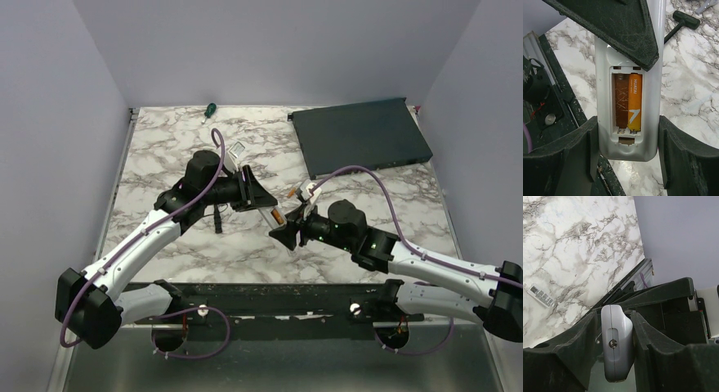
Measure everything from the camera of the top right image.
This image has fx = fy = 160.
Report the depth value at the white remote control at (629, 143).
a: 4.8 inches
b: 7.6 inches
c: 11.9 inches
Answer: a: 4.8 inches
